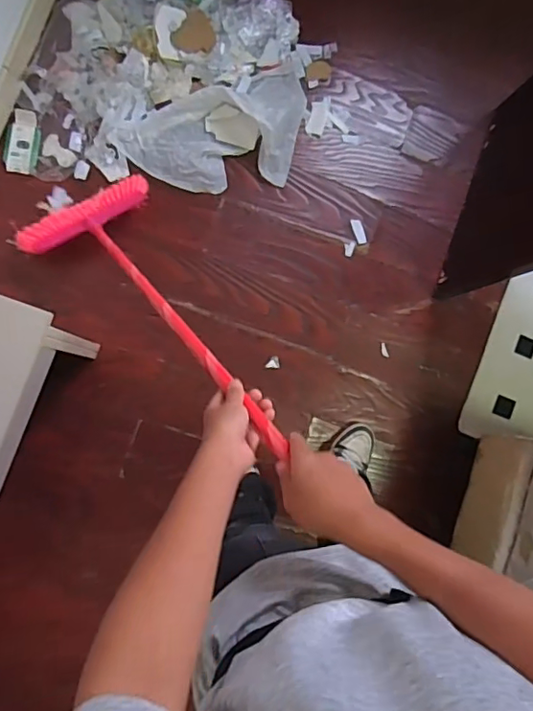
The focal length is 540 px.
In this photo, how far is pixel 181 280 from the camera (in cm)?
131.6

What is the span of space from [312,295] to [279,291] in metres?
0.088

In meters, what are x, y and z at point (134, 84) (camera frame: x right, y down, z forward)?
(-0.325, -0.668, 1.325)

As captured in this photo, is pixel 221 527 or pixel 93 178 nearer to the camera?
pixel 221 527

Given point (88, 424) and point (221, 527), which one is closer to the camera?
point (221, 527)

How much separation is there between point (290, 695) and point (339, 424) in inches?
42.67

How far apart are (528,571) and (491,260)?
0.790 metres

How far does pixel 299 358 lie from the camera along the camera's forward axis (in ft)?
4.500

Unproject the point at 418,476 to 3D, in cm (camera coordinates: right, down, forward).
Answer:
(38.8, 31.0, 137.3)

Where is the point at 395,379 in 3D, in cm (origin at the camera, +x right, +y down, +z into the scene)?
(33.8, 6.4, 140.7)

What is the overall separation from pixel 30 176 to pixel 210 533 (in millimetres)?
1146

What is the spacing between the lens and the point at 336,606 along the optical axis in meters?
0.420

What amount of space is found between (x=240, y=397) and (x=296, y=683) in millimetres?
354

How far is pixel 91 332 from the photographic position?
129.8cm

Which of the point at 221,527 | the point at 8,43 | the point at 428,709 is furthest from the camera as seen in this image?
the point at 8,43

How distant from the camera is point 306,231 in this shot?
1.388 metres

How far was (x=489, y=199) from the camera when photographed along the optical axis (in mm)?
1420

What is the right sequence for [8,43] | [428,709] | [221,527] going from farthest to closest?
[8,43]
[221,527]
[428,709]

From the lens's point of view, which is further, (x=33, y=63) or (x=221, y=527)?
(x=33, y=63)

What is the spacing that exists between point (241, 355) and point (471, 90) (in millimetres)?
993

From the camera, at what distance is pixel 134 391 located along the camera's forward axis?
132.4 centimetres

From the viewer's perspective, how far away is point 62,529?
131.2 centimetres

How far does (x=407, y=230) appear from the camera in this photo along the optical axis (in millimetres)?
1396
